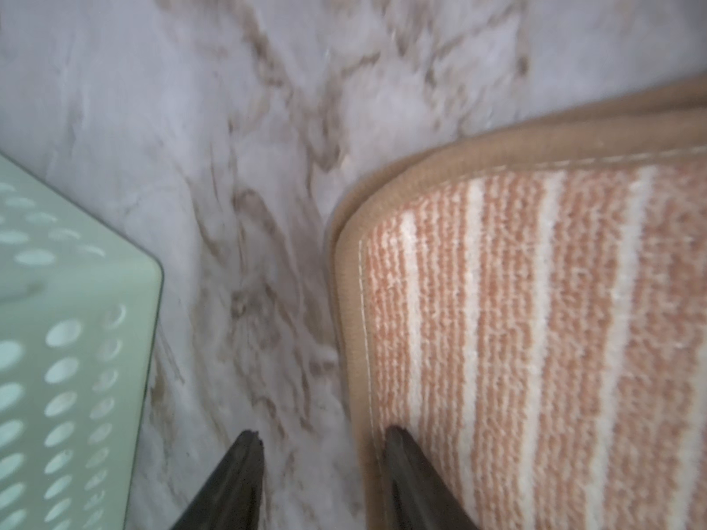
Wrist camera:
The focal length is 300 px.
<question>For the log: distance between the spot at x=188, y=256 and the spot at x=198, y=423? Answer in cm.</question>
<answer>7 cm</answer>
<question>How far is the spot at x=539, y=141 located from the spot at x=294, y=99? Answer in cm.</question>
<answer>6 cm</answer>
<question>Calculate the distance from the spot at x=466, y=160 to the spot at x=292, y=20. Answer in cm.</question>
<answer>6 cm</answer>
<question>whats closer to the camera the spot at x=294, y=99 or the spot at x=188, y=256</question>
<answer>the spot at x=294, y=99</answer>
